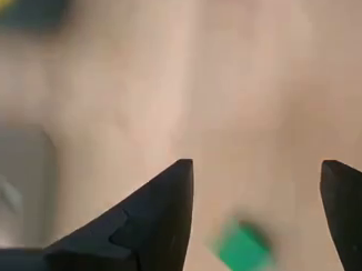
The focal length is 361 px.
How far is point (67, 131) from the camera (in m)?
0.30
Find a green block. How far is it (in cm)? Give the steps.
Location: (244, 250)
Edge pixels: (227, 267), (263, 231)
Apparent size = sqrt((263 - 227)^2 + (267 - 231)^2) = 51 px
Real size ≈ 3.9 cm
Distance = focal length * real size / apparent size = 361 * 3.9 / 51 = 27.6 cm
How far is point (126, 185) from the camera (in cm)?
29.5
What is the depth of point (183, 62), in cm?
28.6
